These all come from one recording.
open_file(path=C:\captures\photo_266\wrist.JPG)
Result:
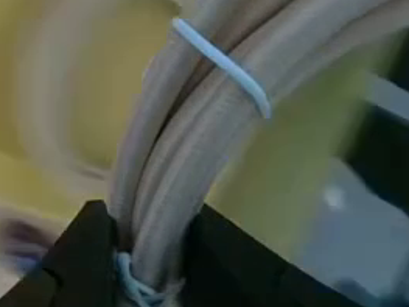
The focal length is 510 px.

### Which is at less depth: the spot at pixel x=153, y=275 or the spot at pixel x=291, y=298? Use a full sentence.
Of the spot at pixel x=153, y=275 and the spot at pixel x=291, y=298, nearest the camera position is the spot at pixel x=291, y=298.

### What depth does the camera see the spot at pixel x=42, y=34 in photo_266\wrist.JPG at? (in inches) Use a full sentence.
Along the camera's viewing axis, the spot at pixel x=42, y=34 in photo_266\wrist.JPG is 10.2 inches out.

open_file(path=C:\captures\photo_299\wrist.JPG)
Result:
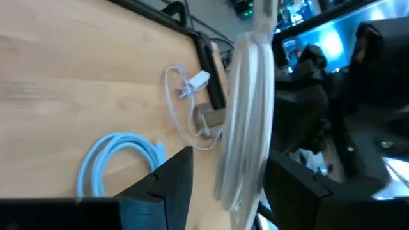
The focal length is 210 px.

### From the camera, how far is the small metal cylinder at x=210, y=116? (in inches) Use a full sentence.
The camera is separated from the small metal cylinder at x=210, y=116 by 21.0 inches.

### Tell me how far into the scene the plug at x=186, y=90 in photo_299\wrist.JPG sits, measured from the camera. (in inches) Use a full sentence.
The camera sees the plug at x=186, y=90 in photo_299\wrist.JPG at a depth of 19.3 inches.

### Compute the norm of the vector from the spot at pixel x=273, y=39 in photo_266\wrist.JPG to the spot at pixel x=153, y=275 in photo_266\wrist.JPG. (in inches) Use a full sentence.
The spot at pixel x=273, y=39 in photo_266\wrist.JPG and the spot at pixel x=153, y=275 in photo_266\wrist.JPG are 1.8 inches apart.

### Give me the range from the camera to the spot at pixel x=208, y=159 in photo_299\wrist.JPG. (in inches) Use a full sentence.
From the lens, the spot at pixel x=208, y=159 in photo_299\wrist.JPG is about 20.8 inches away.

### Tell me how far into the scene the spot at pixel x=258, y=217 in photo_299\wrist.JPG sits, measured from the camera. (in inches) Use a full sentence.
Relative to the camera, the spot at pixel x=258, y=217 in photo_299\wrist.JPG sits at a depth of 25.7 inches.

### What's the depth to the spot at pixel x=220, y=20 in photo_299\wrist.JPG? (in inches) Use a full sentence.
Relative to the camera, the spot at pixel x=220, y=20 in photo_299\wrist.JPG sits at a depth of 141.6 inches.

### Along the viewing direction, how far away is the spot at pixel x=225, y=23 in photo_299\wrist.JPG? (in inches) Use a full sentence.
Relative to the camera, the spot at pixel x=225, y=23 in photo_299\wrist.JPG sits at a depth of 149.9 inches.

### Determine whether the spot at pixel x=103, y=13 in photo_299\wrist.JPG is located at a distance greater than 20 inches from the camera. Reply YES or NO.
NO

